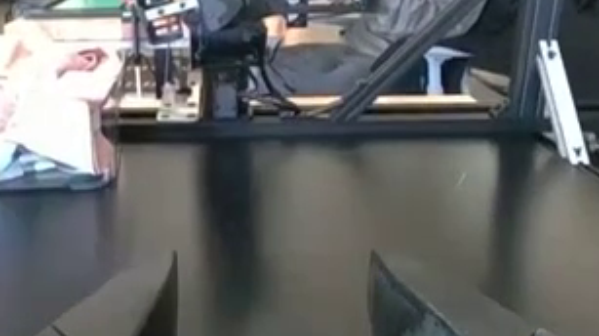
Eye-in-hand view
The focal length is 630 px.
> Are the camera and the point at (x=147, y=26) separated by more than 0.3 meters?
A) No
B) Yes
B
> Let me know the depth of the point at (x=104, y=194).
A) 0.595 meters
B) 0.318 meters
A
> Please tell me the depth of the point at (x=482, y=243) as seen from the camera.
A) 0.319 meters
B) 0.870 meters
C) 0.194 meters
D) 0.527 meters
D
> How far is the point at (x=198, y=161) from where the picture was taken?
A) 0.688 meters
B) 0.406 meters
A
